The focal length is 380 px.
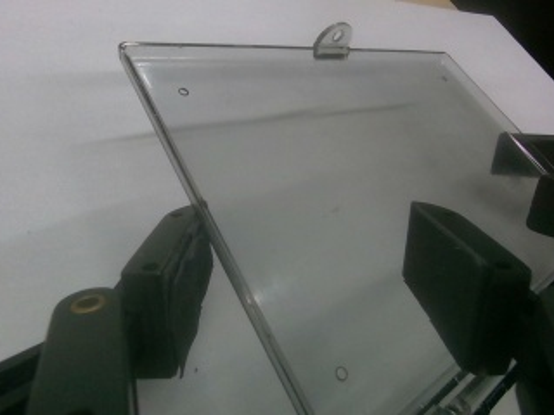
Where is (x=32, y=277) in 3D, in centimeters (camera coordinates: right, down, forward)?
(-6.6, 1.9, 9.9)

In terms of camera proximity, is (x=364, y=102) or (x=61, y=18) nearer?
(x=61, y=18)

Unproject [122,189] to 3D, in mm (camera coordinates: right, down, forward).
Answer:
(-52, -6, 124)

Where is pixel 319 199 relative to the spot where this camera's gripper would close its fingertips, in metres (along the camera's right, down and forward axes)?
(0.009, -0.011, 0.040)

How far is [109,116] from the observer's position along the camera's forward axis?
5.39 inches

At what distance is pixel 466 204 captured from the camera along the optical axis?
20.6 centimetres

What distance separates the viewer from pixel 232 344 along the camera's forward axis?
0.370 feet

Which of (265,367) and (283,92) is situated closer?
(265,367)

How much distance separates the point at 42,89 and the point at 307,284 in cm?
11.4

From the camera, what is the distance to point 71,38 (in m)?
0.148

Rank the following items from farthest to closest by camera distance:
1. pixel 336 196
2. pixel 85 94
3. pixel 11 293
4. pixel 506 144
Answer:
pixel 506 144
pixel 336 196
pixel 85 94
pixel 11 293

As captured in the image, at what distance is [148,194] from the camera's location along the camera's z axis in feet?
0.417

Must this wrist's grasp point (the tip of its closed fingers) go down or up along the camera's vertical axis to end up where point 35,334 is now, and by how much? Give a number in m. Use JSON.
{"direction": "down", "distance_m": 0.024}

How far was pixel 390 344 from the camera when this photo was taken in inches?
4.65

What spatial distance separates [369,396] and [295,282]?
3.7 centimetres

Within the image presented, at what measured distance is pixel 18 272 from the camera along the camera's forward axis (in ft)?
0.322

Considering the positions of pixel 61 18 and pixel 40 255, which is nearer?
pixel 40 255

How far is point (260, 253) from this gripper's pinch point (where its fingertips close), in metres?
0.015

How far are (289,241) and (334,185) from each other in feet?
0.152

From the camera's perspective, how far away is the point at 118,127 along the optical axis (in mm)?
136

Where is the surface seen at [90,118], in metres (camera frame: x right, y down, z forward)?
(-0.067, -0.032, 0.133)

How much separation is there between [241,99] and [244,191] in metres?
0.053

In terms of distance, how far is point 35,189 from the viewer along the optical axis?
11.2 centimetres

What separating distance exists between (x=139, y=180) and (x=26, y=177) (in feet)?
0.108

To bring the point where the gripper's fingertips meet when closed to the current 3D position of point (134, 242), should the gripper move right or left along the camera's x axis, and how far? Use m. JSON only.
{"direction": "left", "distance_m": 0.053}

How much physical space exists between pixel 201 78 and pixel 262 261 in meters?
0.089

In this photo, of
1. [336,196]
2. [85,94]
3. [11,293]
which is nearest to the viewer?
[11,293]
